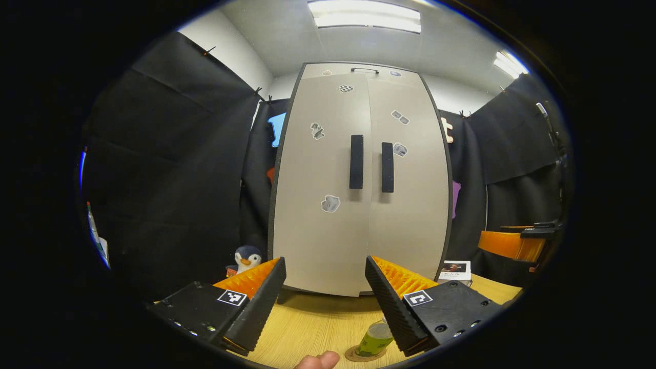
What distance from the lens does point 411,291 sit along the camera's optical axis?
8.1 centimetres

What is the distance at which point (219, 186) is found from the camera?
2.877ft

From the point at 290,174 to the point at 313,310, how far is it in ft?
1.648

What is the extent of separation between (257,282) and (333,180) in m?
0.319

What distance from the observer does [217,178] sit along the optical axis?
0.863 meters

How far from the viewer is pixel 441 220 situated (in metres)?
0.383

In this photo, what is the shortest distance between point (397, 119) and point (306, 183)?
0.335 metres

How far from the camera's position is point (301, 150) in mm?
434

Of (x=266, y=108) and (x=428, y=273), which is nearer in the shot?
(x=428, y=273)

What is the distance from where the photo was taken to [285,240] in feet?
1.288

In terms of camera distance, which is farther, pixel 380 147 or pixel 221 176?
pixel 221 176

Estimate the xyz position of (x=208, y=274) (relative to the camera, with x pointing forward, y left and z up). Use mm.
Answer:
(643, 742, -597)

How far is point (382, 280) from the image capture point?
0.104 meters

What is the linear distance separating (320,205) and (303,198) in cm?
4.8

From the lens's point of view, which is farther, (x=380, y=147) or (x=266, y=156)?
(x=266, y=156)

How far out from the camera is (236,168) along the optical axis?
3.399ft

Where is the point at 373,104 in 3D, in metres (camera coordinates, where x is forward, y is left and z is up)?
(0.430, -0.127, 0.283)

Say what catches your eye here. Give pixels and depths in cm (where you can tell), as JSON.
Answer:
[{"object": "small green plastic bottle", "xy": [376, 339]}, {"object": "pale double-door cabinet", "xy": [359, 205]}, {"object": "black handles", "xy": [356, 162], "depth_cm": 37.3}]
